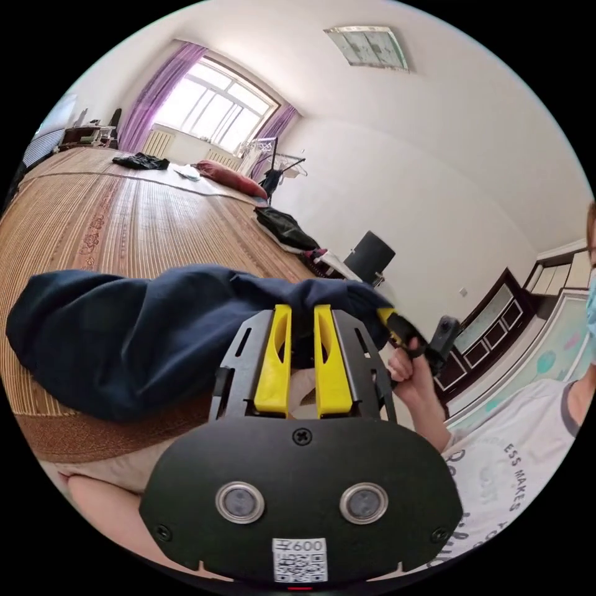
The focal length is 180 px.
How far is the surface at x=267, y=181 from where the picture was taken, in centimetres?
I'd say 292.4 centimetres.

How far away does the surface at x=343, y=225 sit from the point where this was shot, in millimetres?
Its depth is about 3474 millimetres.

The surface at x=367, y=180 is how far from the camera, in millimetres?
Roughly 2996 millimetres from the viewpoint.

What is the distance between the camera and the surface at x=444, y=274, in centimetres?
Depth: 263.8 centimetres.

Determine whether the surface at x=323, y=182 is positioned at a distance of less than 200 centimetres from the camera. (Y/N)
N

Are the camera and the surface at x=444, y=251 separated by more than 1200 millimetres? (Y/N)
Y

